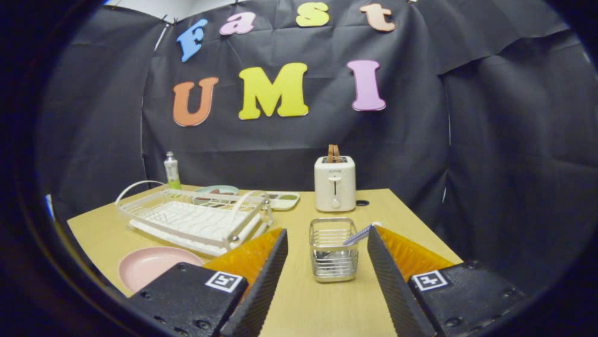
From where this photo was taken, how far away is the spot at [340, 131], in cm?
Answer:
82.6 centimetres
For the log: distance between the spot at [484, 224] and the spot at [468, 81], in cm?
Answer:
69.2 centimetres
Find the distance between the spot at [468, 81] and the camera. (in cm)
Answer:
48.8 centimetres
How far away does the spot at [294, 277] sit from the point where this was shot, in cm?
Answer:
26.5 centimetres
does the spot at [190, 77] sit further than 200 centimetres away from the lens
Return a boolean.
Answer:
False
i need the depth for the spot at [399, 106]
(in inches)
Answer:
30.3 inches
